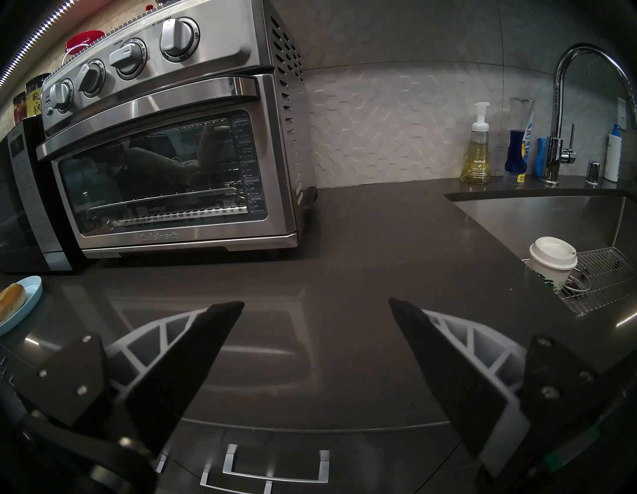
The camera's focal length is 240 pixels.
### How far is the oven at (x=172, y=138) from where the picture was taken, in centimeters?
around 27.5 cm

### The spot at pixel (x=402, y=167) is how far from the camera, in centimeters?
around 64.1 cm

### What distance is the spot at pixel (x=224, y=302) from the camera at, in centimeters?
around 28.5 cm

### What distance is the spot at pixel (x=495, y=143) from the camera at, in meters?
around 0.587 m

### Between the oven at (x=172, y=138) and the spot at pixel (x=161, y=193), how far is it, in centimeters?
around 8.2 cm

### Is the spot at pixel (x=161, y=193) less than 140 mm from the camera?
no

